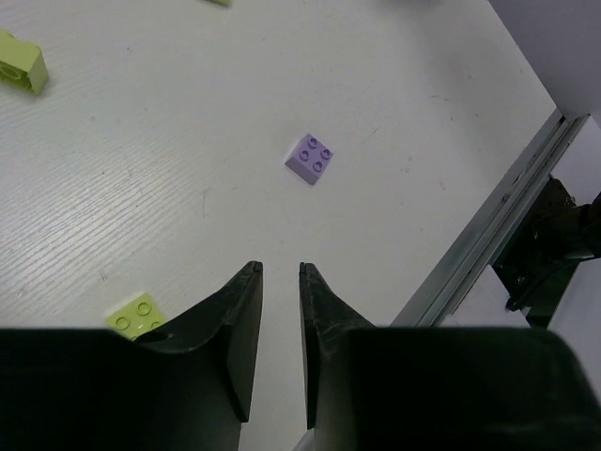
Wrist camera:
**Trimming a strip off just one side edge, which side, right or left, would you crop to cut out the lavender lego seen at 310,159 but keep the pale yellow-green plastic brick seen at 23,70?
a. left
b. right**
b

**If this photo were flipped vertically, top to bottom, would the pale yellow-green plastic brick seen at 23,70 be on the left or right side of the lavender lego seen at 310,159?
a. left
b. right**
a

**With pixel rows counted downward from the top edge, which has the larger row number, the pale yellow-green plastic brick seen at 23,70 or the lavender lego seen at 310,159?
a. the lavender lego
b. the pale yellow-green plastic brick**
a

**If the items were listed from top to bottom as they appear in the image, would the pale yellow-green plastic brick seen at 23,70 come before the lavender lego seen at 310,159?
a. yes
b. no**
a

